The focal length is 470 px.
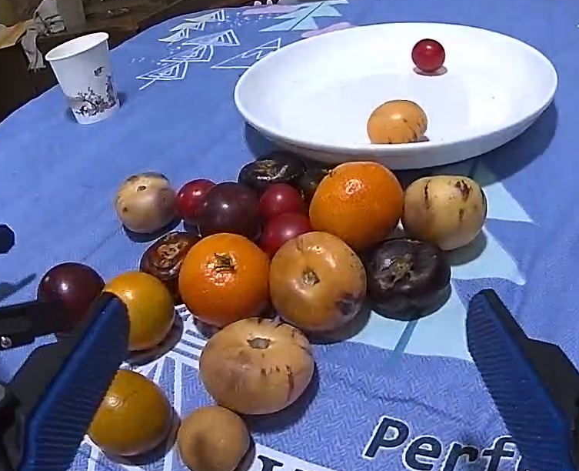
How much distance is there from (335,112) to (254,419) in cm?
25.7

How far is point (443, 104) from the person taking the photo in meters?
0.352

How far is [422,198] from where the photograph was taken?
8.69 inches

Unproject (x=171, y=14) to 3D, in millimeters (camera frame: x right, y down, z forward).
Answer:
(-349, -633, 1239)

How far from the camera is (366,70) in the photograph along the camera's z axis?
1.397 feet

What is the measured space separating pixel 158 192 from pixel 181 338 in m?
0.102

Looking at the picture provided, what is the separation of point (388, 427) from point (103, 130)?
0.397m

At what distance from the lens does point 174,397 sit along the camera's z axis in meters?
0.205

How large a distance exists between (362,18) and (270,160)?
359 millimetres

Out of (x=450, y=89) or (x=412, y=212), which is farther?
(x=450, y=89)

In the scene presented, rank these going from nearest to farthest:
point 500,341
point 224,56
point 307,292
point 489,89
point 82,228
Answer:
point 500,341 → point 307,292 → point 82,228 → point 489,89 → point 224,56

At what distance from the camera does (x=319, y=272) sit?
204 mm

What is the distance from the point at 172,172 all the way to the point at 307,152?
4.73 inches

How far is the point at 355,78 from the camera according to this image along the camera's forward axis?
41.9 cm

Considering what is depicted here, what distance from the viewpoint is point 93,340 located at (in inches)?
3.76

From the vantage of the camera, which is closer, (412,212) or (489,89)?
(412,212)

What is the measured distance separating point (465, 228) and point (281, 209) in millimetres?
101

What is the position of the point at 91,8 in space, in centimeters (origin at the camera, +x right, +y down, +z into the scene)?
(-68.6, -75.0, 138.2)

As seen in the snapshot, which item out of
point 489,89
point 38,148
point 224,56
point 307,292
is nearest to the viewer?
point 307,292

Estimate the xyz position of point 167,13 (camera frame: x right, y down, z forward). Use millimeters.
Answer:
(-354, -621, 1210)

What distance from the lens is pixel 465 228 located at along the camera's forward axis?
0.218m

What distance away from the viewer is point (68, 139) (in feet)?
1.448

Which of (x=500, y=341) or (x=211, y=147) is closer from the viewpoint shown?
(x=500, y=341)
